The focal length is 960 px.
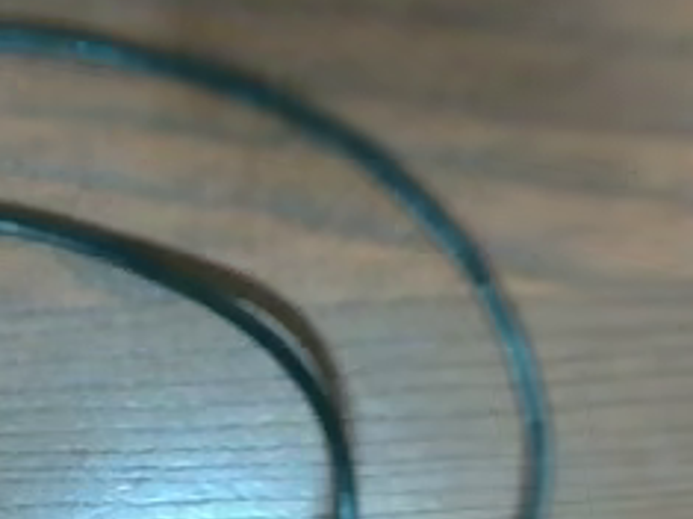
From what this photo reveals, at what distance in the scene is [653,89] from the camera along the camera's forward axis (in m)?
0.212

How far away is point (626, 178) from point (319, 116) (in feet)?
0.224

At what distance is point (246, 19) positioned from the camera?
0.651 feet

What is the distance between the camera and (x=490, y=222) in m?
0.208

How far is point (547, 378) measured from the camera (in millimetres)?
212

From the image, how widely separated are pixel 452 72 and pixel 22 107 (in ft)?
0.292

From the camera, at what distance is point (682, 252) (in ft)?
0.705

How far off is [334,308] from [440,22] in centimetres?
6.4

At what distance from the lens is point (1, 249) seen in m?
0.194

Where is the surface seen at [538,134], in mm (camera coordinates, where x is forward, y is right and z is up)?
(209, 41, 27)

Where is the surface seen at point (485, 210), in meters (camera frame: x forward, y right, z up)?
(0.208, 0.029, 0.010)

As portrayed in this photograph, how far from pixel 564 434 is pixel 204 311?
0.084 meters

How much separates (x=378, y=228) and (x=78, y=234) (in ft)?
0.205

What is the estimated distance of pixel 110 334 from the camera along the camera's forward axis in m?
0.198

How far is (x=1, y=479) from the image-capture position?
0.196m

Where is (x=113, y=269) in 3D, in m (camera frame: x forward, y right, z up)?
(0.197, -0.048, -0.002)

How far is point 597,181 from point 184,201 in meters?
0.089

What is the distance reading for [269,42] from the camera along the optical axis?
199 millimetres
